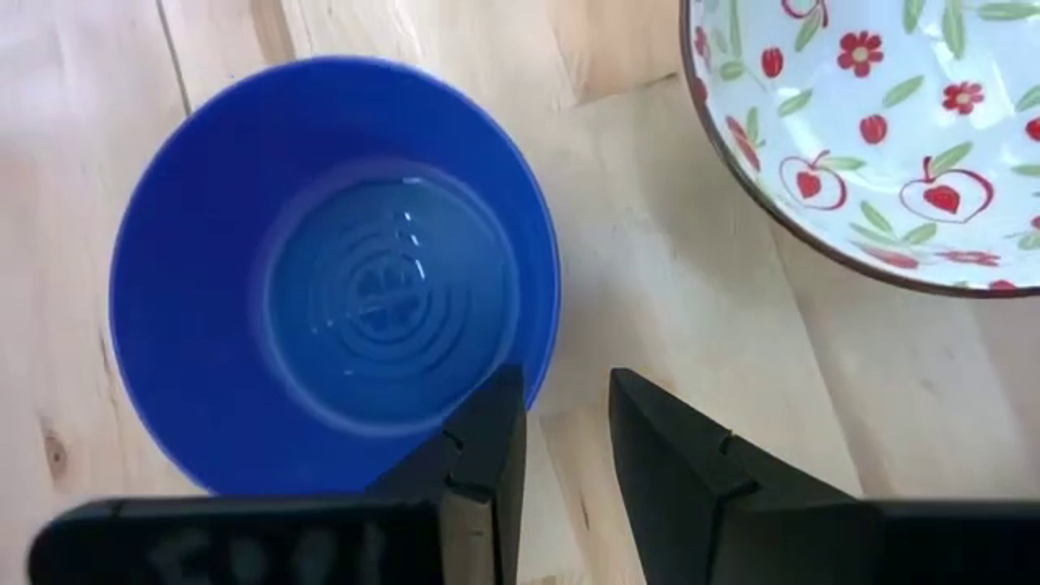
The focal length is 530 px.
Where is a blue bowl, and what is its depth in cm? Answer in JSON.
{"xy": [337, 260], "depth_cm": 18.1}
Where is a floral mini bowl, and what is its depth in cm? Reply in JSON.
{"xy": [868, 98], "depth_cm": 15.8}
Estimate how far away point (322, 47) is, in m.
0.191
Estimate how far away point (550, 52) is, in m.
0.180
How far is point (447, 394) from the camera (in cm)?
17.7
